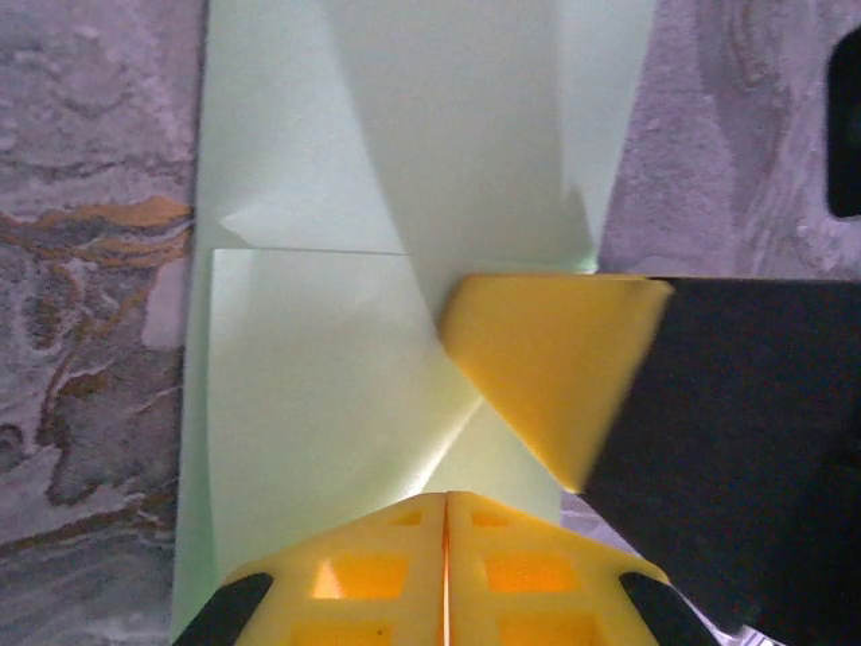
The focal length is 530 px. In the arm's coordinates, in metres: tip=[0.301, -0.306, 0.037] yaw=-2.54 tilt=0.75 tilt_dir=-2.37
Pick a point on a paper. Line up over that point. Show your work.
Paper: pixel (324, 378)
Spot straight below the gripper: (385, 478)
Error right in the picture ≈ -0.011 m
Error up in the picture ≈ 0.026 m
Picture right, in the arm's axes = (cos(yaw), sin(yaw)) = (cos(-2.54), sin(-2.54)) = (-0.824, -0.566)
Picture up, in the arm's axes = (-sin(yaw), cos(yaw)) = (0.566, -0.824)
Move = error right * picture right + error up * picture up = -0.011 * (-0.824, -0.566) + 0.026 * (0.566, -0.824) = (0.024, -0.015) m
Goal = tip + move = (0.301, -0.306) + (0.024, -0.015) = (0.325, -0.321) m
Distance to move = sqrt(0.024^2 + (-0.015)^2) = 0.028 m
Already lined up (within 0.02 m)? 0.028 >= 0.02, so no
